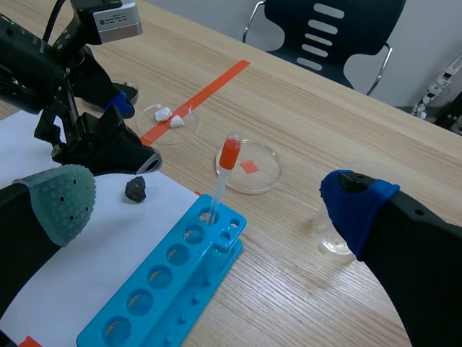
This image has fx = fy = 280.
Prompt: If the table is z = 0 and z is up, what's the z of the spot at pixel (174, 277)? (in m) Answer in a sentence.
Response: Its height is 0.074 m.

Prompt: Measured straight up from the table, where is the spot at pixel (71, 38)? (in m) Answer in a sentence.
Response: Its height is 0.176 m.

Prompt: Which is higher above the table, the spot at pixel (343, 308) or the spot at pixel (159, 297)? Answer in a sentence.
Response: The spot at pixel (159, 297) is higher.

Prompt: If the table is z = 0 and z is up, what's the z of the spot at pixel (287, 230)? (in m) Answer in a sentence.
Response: Its height is 0.000 m.

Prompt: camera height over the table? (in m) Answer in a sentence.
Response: The camera is at 0.297 m.

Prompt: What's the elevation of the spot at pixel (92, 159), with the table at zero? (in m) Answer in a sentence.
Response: It's 0.121 m up.

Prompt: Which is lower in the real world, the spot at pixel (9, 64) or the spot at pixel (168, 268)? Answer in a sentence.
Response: The spot at pixel (168, 268) is lower.

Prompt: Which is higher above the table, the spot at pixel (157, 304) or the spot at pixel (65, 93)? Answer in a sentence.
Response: The spot at pixel (65, 93) is higher.

